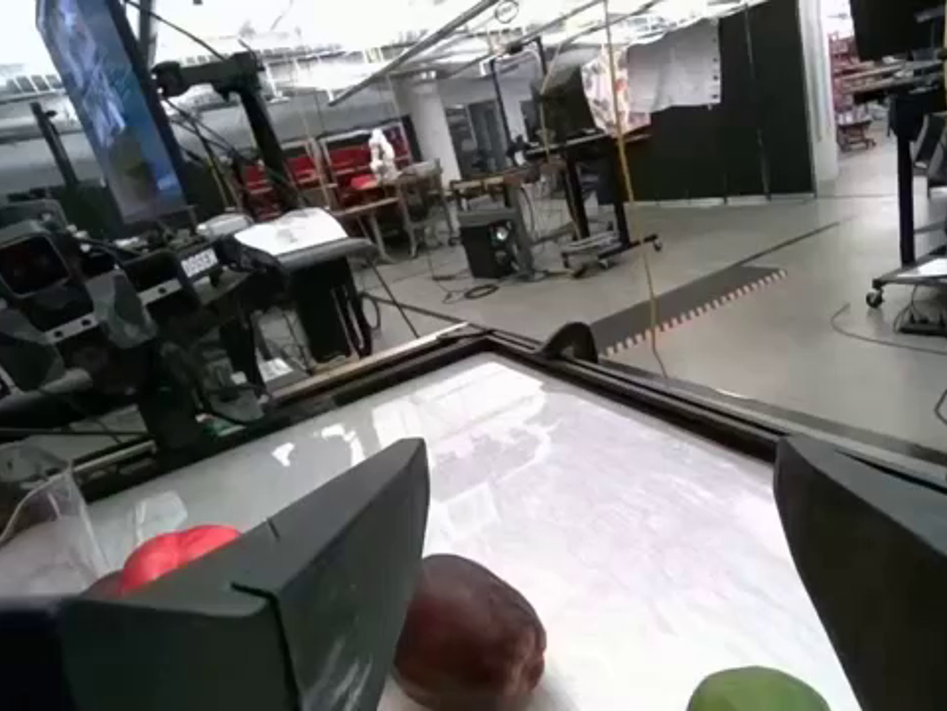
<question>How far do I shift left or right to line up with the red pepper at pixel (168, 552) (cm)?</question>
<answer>left by 22.2</answer>
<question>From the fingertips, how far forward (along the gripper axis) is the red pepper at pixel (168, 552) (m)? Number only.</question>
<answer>0.201</answer>
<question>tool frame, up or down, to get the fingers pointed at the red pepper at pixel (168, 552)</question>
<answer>down</answer>
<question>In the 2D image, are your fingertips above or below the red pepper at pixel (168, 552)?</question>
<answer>above</answer>
